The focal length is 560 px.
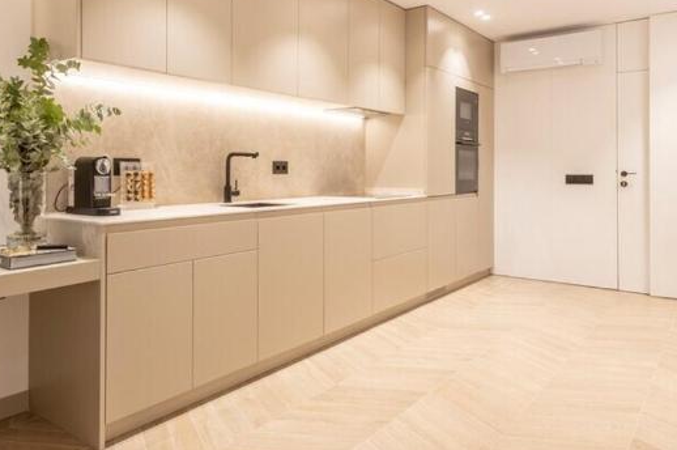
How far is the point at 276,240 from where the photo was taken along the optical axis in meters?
3.25

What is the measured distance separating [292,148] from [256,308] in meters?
1.59

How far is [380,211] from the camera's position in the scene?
430cm

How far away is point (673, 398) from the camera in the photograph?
128 inches

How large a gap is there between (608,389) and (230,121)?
275cm

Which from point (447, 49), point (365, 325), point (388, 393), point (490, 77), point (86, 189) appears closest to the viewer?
point (86, 189)

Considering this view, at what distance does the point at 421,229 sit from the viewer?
490cm

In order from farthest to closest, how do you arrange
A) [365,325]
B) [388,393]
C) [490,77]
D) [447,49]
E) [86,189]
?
[490,77], [447,49], [365,325], [388,393], [86,189]

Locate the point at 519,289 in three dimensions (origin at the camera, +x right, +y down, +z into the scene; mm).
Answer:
(1757, 610, 5885)

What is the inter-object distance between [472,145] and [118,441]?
14.7ft

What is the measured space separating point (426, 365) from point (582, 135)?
3.61m

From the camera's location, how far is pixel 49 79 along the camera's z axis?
7.69 feet

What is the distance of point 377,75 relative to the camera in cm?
469

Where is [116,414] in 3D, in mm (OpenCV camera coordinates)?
(-975, 815, 2443)

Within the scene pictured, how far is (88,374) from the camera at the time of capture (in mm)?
2403

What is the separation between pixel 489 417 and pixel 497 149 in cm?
415

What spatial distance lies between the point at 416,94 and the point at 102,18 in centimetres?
313

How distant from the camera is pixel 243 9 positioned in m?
3.31

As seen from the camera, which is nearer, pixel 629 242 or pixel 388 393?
pixel 388 393

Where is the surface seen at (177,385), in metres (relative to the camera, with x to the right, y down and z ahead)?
(-0.78, 0.76, 2.70)

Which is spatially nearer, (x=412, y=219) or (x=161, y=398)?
(x=161, y=398)

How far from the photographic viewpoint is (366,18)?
4550mm

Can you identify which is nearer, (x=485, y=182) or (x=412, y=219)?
(x=412, y=219)
